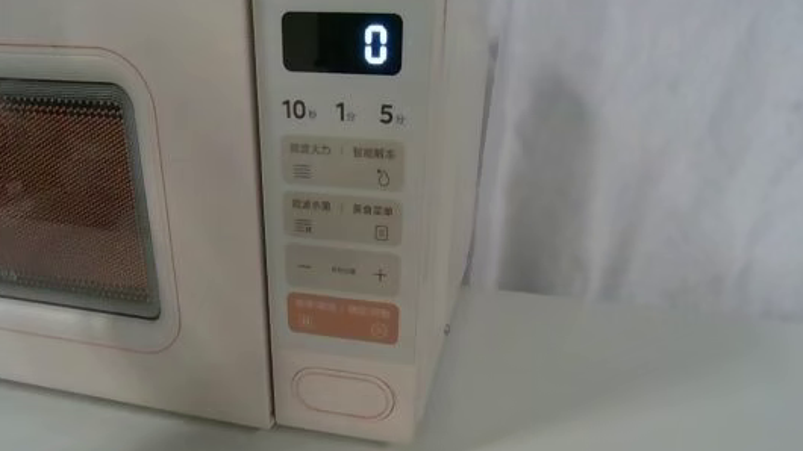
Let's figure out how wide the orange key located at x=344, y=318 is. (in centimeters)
2.2 cm.

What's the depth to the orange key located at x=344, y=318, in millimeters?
305 mm.

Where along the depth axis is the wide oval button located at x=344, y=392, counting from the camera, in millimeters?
324 mm.

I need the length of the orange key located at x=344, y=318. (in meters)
0.059 m.

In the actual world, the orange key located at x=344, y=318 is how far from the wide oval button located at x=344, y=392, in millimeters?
45 mm.

